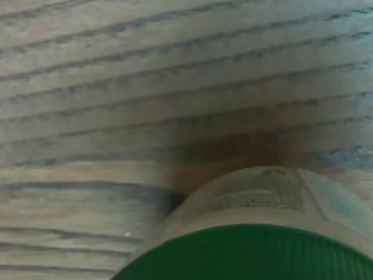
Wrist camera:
Pixel 206,51 sits 0.146 m from the camera.
Pixel 105,140 sits 0.154 m from the camera.
Pixel 246,63 sits 0.144 m from the camera.
